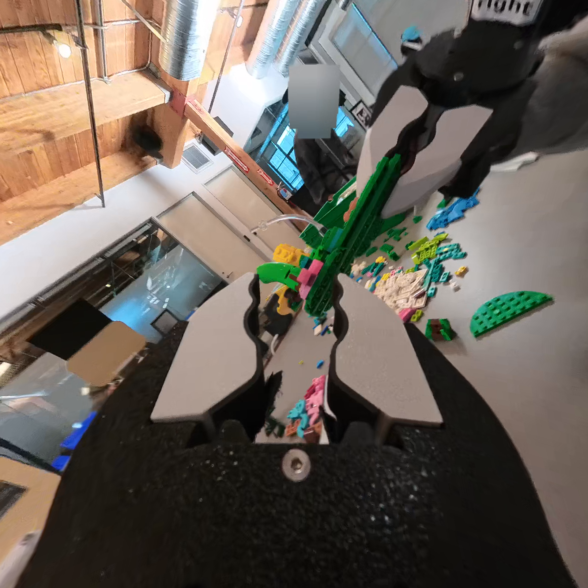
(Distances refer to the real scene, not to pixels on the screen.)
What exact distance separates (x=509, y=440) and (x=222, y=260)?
4702mm

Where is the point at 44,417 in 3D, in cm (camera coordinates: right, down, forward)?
(-278.2, 137.3, 274.8)

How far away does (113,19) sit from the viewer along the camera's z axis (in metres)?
2.49

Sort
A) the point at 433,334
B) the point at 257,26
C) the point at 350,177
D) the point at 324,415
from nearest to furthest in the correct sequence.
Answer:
the point at 433,334 → the point at 324,415 → the point at 350,177 → the point at 257,26

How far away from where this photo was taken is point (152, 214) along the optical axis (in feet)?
13.17

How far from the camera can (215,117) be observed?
15.723 feet

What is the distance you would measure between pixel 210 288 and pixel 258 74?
381.7 cm

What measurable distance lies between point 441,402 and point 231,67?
573.2 centimetres

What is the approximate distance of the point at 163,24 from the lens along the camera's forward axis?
88.49 inches

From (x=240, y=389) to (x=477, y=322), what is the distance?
0.26 metres

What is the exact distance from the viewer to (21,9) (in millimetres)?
1940

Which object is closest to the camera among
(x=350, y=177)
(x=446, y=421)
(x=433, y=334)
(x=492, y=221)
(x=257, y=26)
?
(x=446, y=421)

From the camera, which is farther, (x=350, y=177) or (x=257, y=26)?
(x=257, y=26)

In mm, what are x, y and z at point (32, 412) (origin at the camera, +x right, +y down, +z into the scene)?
(-2873, 1301, 2705)

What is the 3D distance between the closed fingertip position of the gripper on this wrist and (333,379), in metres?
0.08

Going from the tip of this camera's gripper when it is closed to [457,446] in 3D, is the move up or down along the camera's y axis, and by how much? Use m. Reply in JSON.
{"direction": "down", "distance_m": 0.044}

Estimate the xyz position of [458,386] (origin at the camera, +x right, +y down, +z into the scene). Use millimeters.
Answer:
(47, 26, 70)

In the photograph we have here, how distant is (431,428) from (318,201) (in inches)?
94.10

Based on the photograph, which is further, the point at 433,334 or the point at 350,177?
the point at 350,177

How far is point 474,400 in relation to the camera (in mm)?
66

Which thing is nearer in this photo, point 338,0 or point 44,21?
point 44,21

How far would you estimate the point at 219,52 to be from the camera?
401.1cm

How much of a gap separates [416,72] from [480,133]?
0.233 ft

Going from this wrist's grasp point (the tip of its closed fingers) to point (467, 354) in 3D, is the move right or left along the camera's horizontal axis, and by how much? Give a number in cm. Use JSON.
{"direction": "right", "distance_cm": 16.0}

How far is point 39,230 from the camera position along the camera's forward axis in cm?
315.1

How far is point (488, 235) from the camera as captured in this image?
318mm

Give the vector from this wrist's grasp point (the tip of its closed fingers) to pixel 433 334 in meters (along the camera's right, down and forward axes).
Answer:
(0.146, 0.052, 0.116)
